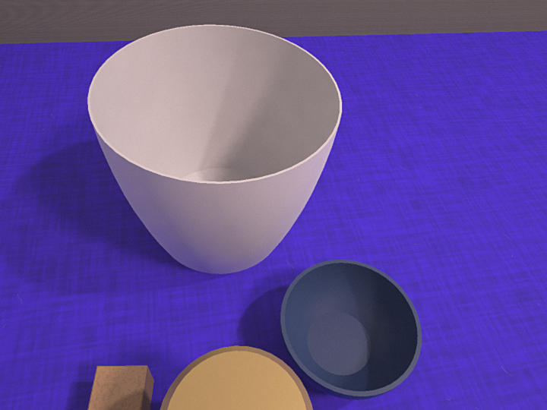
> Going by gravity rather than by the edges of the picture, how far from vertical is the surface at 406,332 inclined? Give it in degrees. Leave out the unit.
16
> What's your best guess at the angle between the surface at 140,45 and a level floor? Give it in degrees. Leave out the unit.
88
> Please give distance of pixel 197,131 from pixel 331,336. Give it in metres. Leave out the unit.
0.220
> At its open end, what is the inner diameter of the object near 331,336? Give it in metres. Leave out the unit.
0.094
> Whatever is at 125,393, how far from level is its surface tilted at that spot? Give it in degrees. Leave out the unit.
0
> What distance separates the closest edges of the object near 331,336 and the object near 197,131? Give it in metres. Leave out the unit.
0.032
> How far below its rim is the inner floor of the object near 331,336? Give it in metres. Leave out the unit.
0.041
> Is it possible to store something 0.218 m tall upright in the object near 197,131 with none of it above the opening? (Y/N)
N.
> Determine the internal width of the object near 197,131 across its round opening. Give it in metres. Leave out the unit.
0.165
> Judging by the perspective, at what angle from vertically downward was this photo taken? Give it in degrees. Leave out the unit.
39
